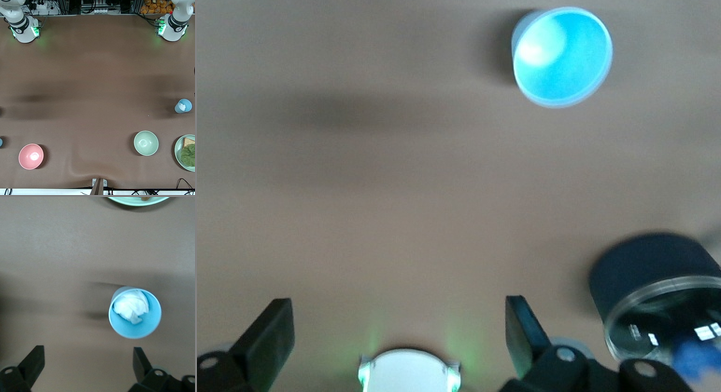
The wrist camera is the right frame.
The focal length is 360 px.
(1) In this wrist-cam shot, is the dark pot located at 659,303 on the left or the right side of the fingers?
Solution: right
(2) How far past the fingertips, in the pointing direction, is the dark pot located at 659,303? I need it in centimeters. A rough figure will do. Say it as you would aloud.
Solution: twenty-four centimetres
